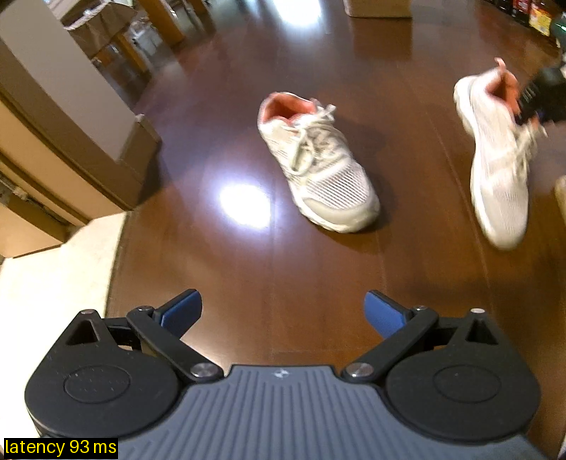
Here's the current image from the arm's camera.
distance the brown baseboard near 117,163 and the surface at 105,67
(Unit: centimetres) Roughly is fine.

Approx. 172 cm.

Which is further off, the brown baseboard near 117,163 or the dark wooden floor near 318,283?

The brown baseboard.

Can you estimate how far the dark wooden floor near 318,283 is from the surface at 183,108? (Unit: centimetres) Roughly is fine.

Approx. 56 cm.

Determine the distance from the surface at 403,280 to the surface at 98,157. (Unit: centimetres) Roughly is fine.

Approx. 54 cm.

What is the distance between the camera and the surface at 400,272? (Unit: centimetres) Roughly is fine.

Approx. 30 cm.

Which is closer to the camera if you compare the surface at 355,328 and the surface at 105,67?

The surface at 355,328.

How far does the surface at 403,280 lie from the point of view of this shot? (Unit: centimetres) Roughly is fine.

Approx. 29 cm.

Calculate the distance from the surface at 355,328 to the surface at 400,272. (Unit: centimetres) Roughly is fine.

Approx. 9 cm.

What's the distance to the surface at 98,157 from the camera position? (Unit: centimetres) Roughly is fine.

Approx. 39 cm.

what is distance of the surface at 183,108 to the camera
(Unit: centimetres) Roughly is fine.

Approx. 60 cm.

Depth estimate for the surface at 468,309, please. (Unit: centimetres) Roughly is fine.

Approx. 25 cm.

